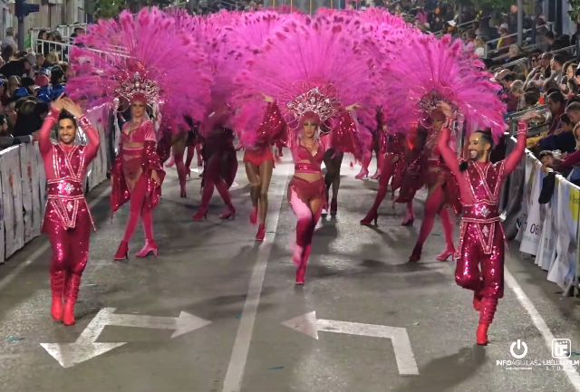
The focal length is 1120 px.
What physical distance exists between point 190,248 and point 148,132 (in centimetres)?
172

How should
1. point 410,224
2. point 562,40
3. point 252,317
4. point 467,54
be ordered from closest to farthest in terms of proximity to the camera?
point 252,317 → point 467,54 → point 410,224 → point 562,40

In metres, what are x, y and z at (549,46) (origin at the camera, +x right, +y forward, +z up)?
(6.01, 25.86, 3.46)

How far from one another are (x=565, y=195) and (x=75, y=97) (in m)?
5.28

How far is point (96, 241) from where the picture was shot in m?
13.6

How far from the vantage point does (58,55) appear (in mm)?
25453

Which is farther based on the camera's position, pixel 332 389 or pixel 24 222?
pixel 24 222

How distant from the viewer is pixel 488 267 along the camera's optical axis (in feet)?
29.1

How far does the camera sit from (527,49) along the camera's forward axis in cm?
2978

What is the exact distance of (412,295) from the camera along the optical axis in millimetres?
10758

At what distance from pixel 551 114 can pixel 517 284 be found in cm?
413

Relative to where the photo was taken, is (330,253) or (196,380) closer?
(196,380)

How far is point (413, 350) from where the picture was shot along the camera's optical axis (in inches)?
343

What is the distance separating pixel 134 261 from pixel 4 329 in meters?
3.07

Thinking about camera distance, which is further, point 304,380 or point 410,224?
point 410,224

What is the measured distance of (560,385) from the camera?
7883 mm

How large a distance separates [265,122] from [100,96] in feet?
6.21

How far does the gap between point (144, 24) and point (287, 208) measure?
16.2 feet

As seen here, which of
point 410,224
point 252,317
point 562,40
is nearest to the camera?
point 252,317

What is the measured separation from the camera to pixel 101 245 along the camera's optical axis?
13.2 metres

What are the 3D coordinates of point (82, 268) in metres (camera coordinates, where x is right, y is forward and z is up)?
(-1.76, 9.43, -0.61)

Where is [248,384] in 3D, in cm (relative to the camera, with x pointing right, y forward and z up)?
(-29, 779, -132)

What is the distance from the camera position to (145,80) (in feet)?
39.8
